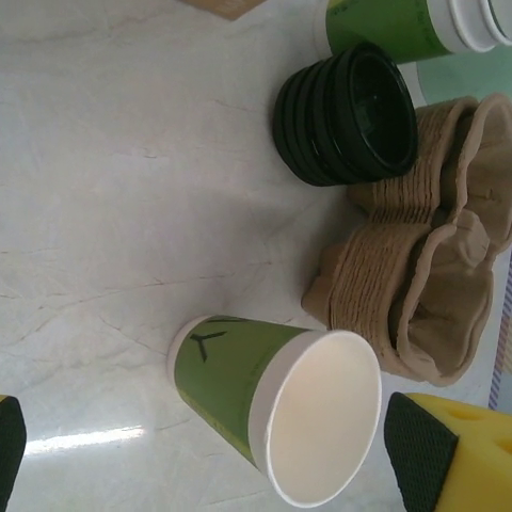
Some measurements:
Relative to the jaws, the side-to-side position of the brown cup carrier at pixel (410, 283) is 13.5 cm to the right.
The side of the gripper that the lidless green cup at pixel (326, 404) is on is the right.
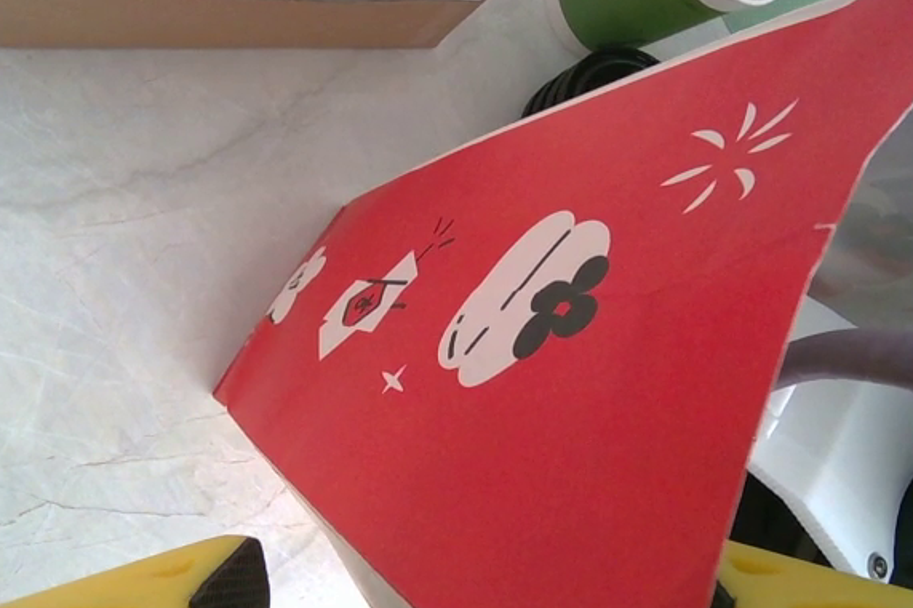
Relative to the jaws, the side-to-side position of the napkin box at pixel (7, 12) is 15.6 cm to the left.
